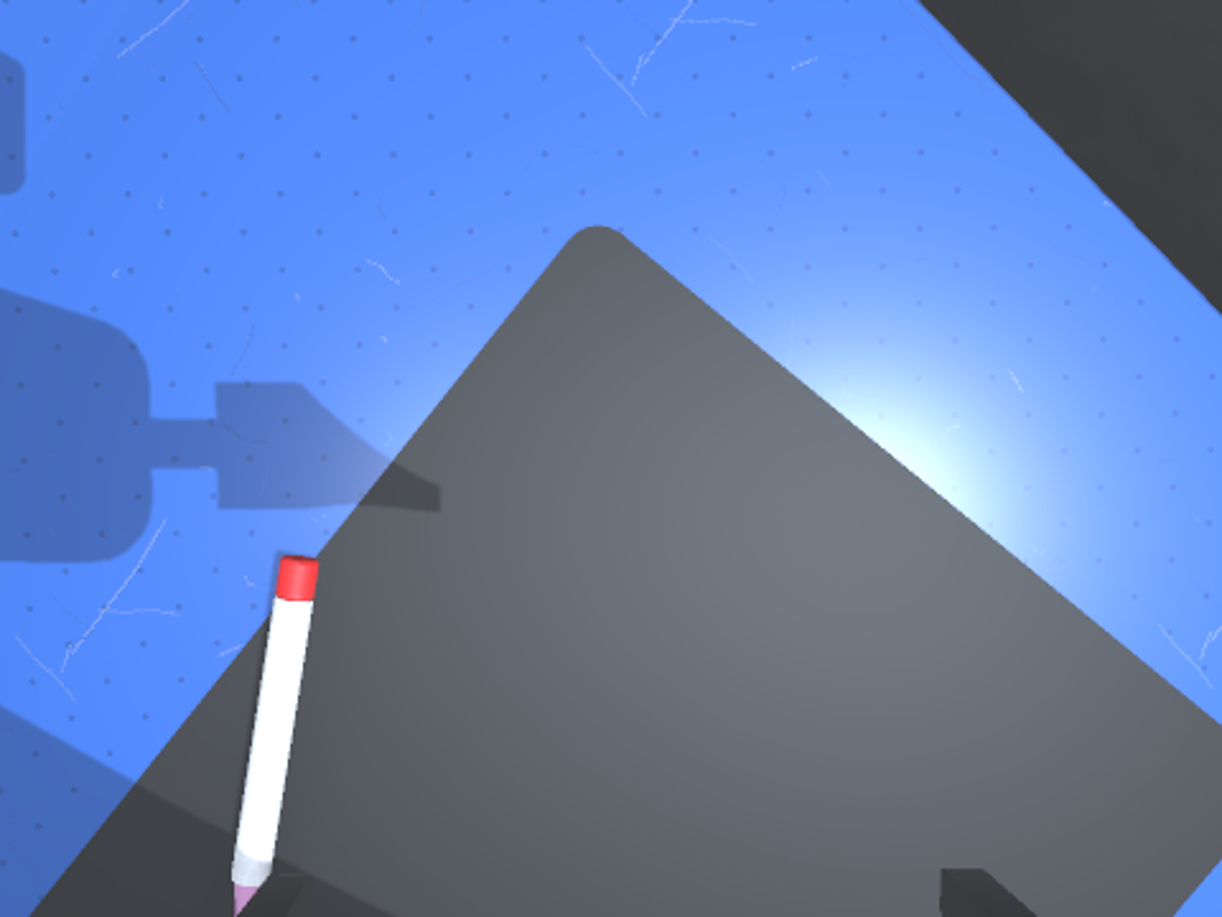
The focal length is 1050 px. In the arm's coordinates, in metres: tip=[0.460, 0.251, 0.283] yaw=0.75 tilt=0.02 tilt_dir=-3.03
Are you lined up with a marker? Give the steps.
Marker: at (273, 724)
Going straight down, the gripper lands at: (593, 577)
Error right in the image ≈ -0.109 m
Error up in the image ≈ -0.048 m
Image right, in the arm's axes = (cos(yaw), sin(yaw)) = (cos(0.75), sin(0.75)) = (0.732, 0.682)
Image up, in the arm's axes = (-sin(yaw), cos(yaw)) = (-0.682, 0.732)
Move = error right * image right + error up * image up = -0.109 * (0.732, 0.682) + (-0.048) * (-0.682, 0.732) = (-0.047, -0.109) m
New position = tip + move = (0.460, 0.251) + (-0.047, -0.109) = (0.413, 0.142) m
Distance to move = sqrt((-0.047)^2 + (-0.109)^2) = 0.119 m
Lined up (within 0.02 m)? 0.119 >= 0.02, so no
